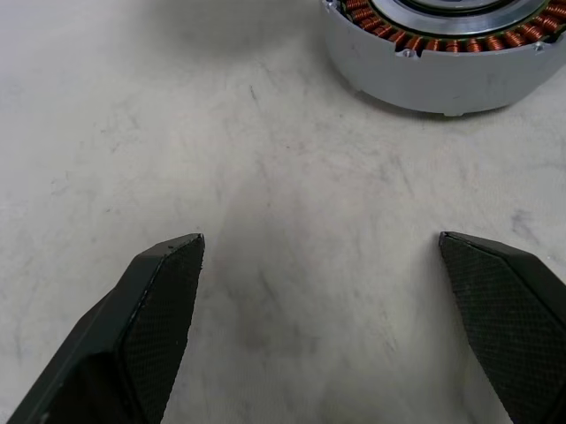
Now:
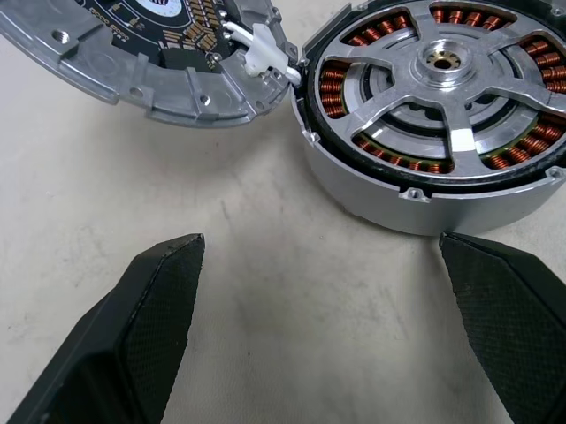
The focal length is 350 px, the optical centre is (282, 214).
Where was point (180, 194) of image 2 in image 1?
[211, 78]
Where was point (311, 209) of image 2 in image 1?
[332, 95]
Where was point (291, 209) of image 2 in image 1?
[314, 94]
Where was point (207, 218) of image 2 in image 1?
[235, 98]
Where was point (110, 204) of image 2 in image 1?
[144, 86]
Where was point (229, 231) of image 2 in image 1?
[256, 109]
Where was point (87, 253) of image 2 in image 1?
[123, 125]
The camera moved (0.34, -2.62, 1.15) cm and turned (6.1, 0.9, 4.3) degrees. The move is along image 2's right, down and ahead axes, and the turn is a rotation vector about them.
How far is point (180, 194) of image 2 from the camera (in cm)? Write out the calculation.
In image 1: (211, 78)
Lens distortion: small
With the camera's turn undone = (211, 78) rotated by (-6.1, -0.9, -4.3) degrees = (199, 125)
Parallax in y = 125 − 194 = -69 px
Pixels from centre = 125 − 214 = -89 px
Depth = (focal length × move down − pixels from centre × move ahead) / parallax = (350 × (-2.62) − (-89) × 1.15) / (-69) = (-917 − (-102.35)) / (-69) = -814.65 / (-69) = 11.8 cm
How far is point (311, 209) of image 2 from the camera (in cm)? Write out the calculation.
In image 1: (332, 95)
Lens distortion: small
With the camera's turn undone = (332, 95) rotated by (-6.1, -0.9, -4.3) degrees = (318, 132)
Parallax in y = 132 − 209 = -77 px
Pixels from centre = 132 − 214 = -82 px
Depth = (focal length × move down − pixels from centre × move ahead) / parallax = (350 × (-2.62) − (-82) × 1.15) / (-77) = (-917 − (-94.3)) / (-77) = -822.7 / (-77) = 10.7 cm
